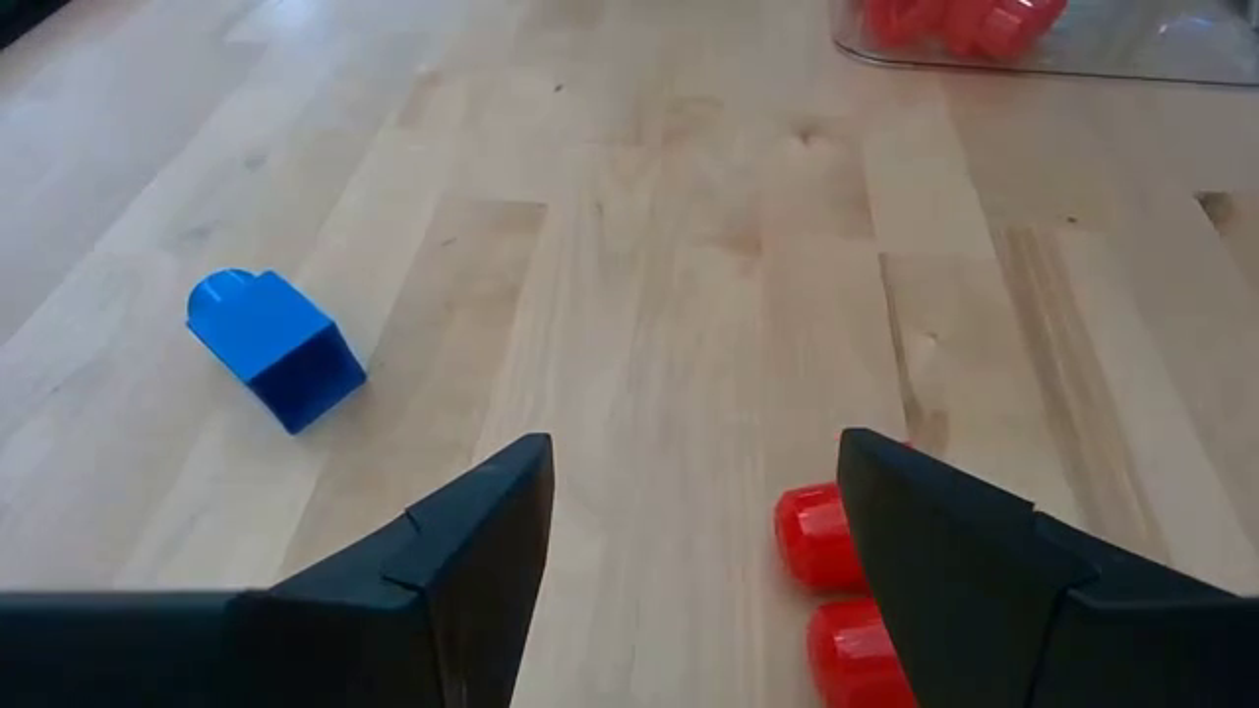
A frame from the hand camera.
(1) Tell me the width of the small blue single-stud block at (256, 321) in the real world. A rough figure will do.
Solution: 31 millimetres
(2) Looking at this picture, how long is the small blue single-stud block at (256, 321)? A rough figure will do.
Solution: 62 millimetres
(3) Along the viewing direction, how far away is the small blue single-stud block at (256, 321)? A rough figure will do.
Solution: 202 millimetres
